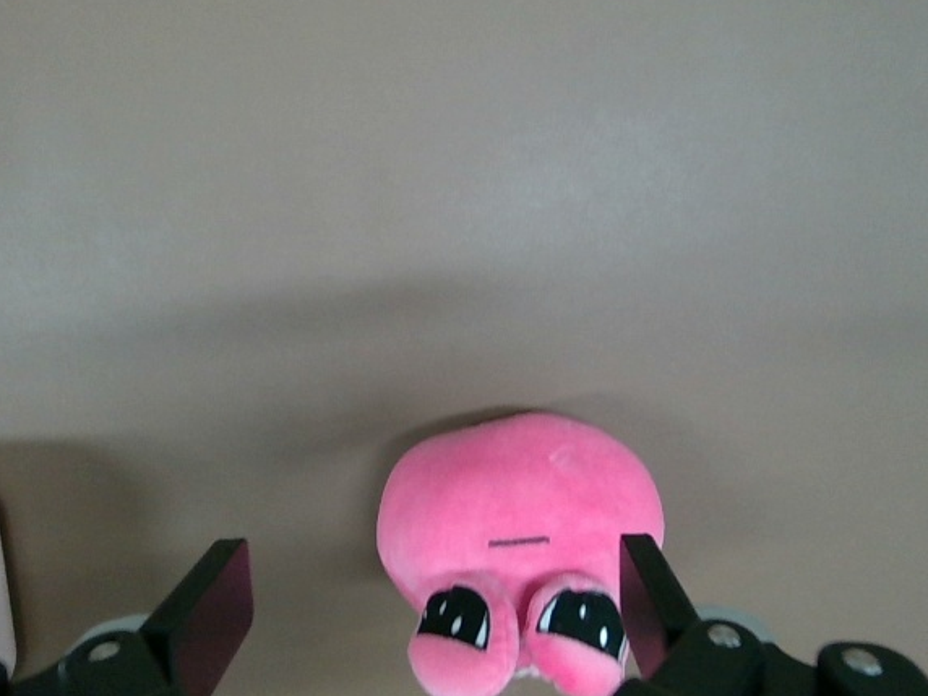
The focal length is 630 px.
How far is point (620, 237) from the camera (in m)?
0.47
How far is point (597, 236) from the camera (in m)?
0.47
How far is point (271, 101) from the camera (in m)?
0.46
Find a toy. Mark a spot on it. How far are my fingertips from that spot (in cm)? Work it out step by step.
Where the fingertips would meet: at (436, 547), depth ≈ 16.4 cm
Toy: at (508, 511), depth ≈ 36.4 cm
Forward = object depth - fingertip depth = 36.4 - 16.4 = 20.0 cm
Right of the fingertips ≈ 2.9 cm
Down from the fingertips ≈ 5.2 cm
Total distance = √(forward² + right² + down²) = √(20.0² + 2.9² + 5.2²) = 20.9 cm
